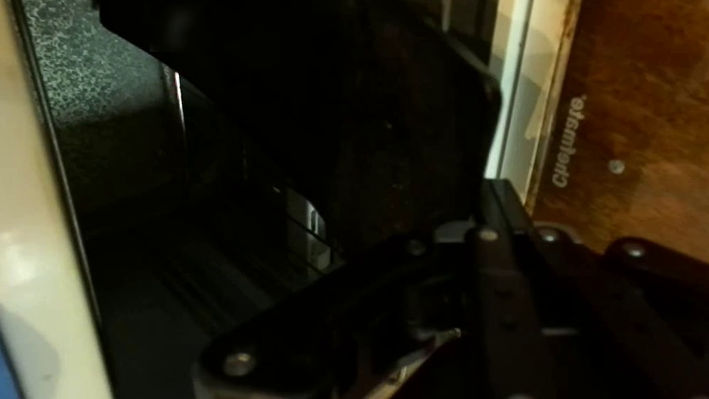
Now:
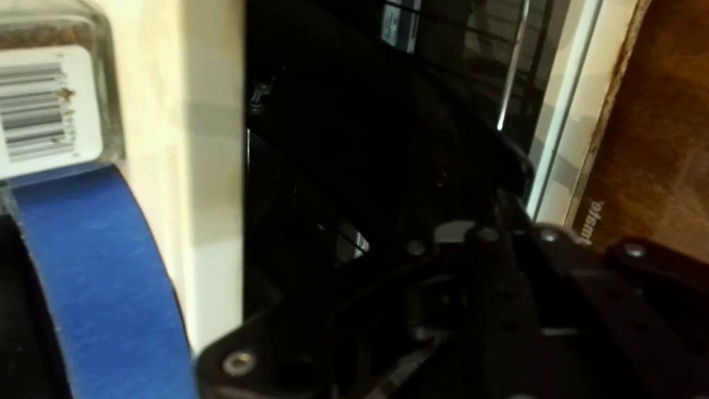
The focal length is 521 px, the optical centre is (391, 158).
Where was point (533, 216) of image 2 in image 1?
[504, 131]
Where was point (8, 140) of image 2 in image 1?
out of view
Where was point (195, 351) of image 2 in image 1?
out of view
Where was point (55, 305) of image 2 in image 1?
out of view
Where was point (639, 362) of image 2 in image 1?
on the gripper
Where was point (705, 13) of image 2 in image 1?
out of view
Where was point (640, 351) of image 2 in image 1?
on the gripper
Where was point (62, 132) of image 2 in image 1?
out of view
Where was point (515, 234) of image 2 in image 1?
on the gripper
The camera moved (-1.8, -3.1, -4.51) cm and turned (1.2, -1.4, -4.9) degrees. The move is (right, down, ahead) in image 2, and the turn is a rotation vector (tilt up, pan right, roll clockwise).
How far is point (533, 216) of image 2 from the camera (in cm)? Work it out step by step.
Same point in image 1: (504, 131)
Lens distortion: small
With the camera's turn undone = (504, 131) rotated by (-1.2, 1.4, 4.9) degrees = (519, 152)
Parallax in y = 152 - 216 = -64 px
Pixels from centre = 152 - 158 = -6 px
Depth = (focal length * move down - pixels from centre * move ahead) / parallax = (521 * (-3.1) - (-6) * (-4.51)) / (-64) = (-1615.1 - 27.06) / (-64) = -1642.16 / (-64) = 25.7 cm
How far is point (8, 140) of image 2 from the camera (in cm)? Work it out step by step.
Same point in image 1: out of view, so can't triangulate
Depth by eye: about 11.8 cm
